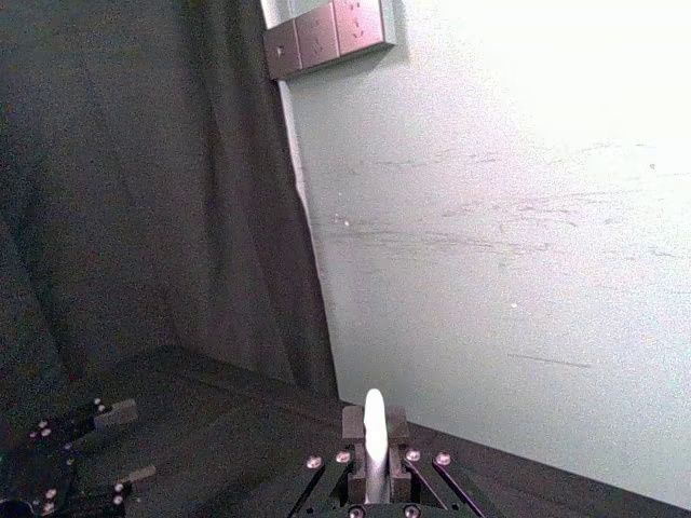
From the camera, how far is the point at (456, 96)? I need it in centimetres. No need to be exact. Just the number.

66

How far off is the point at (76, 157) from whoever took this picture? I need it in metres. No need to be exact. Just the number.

0.69

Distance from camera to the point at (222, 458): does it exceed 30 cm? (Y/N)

Y

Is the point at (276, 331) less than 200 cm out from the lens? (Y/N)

Y

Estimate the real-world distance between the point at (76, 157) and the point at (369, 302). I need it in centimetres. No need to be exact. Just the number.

59

